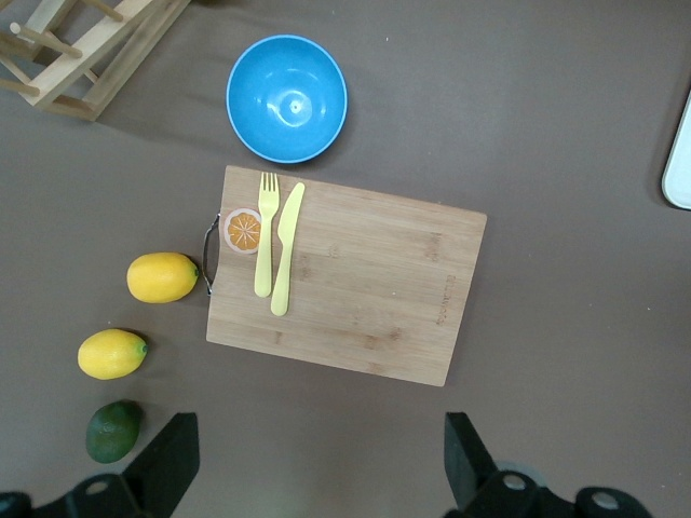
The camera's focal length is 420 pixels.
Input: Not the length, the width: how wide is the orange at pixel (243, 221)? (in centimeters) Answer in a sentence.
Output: Measured across, the orange at pixel (243, 221) comes to 4.6 centimeters.
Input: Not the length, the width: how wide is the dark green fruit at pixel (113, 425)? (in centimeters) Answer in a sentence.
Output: Measured across, the dark green fruit at pixel (113, 425) comes to 6.2 centimeters.
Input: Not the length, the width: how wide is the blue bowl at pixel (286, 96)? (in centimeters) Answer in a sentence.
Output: Measured across, the blue bowl at pixel (286, 96) comes to 13.3 centimeters.
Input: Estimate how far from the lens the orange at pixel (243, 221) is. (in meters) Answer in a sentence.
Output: Seen from the camera, the orange at pixel (243, 221) lies at a depth of 0.525 meters.
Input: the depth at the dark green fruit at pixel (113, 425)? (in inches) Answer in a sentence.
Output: The dark green fruit at pixel (113, 425) appears at a camera distance of 21.7 inches.
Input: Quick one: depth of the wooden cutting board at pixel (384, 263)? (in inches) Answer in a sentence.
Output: The wooden cutting board at pixel (384, 263) is at a depth of 20.9 inches.
